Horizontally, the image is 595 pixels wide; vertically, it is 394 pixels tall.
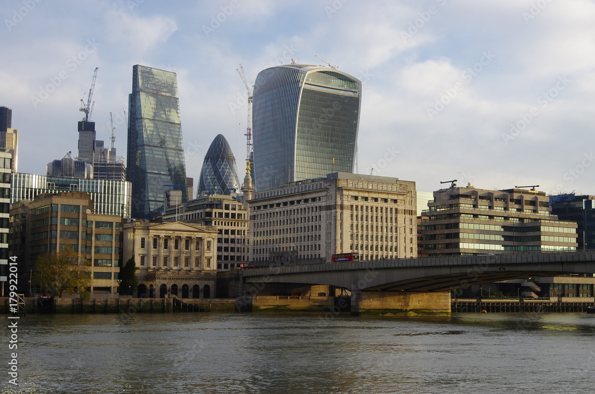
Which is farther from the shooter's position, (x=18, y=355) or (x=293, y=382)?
(x=18, y=355)

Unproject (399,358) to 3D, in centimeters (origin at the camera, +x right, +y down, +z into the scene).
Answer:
(905, 1433, 7475)

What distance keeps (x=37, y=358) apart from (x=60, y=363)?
14.8 ft

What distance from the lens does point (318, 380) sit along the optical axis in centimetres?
6000

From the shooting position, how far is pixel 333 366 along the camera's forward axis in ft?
224

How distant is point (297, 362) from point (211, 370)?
9011 millimetres

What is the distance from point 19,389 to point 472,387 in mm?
29846

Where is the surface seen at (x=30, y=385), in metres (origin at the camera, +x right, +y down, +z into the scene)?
(-17.59, 12.42, 55.44)

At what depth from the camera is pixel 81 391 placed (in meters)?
53.4

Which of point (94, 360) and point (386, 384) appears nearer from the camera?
point (386, 384)

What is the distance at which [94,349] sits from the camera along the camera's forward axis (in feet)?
257

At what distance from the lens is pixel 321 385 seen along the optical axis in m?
57.1

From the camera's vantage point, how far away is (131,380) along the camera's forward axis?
2306 inches

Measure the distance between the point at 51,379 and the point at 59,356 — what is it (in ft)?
43.8

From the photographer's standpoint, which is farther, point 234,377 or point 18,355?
point 18,355

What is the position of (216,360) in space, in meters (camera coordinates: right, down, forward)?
(-6.91, 13.90, 71.75)

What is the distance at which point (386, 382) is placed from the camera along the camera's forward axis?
59.4 meters

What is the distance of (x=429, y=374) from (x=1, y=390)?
30.7 metres

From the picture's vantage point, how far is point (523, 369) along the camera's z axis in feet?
220

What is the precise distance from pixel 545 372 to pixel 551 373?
0.48 meters

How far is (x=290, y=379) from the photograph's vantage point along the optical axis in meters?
60.3
